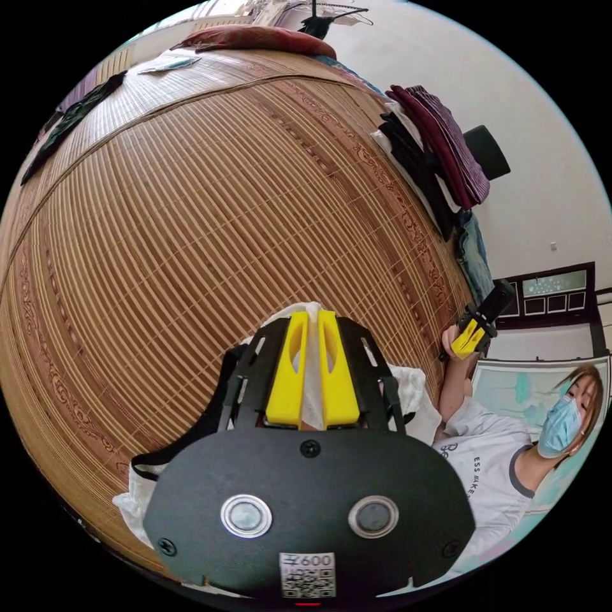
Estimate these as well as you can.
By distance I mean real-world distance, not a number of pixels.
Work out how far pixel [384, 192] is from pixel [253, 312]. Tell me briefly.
The Euclidean distance from pixel [384, 192] to pixel [253, 312] measures 35.0 cm.
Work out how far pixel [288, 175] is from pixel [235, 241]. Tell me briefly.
The Euclidean distance from pixel [288, 175] to pixel [235, 241] measures 14.8 cm.
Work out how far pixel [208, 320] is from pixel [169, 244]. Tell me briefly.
The Euclidean distance from pixel [208, 320] to pixel [169, 244] measures 10.9 cm.
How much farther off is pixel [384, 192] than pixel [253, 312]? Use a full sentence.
In this image, pixel [384, 192] is behind pixel [253, 312] by roughly 8.9 cm.
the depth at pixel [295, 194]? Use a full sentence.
From where the picture was taken, pixel [295, 194] is about 24.8 cm away.
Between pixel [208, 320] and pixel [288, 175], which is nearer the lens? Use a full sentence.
The nearer to the camera, of pixel [288, 175] and pixel [208, 320], is pixel [208, 320].
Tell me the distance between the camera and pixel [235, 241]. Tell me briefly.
Pixel [235, 241] sits 21.2 cm from the camera.
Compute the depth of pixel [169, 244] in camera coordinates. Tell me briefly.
The picture puts pixel [169, 244] at a depth of 17.3 cm.
